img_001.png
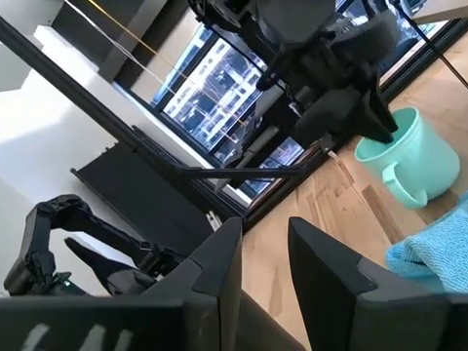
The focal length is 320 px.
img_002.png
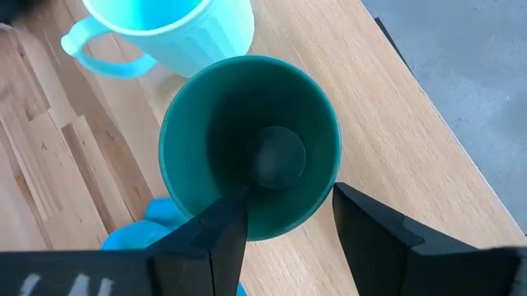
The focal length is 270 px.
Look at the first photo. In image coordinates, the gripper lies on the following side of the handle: left.
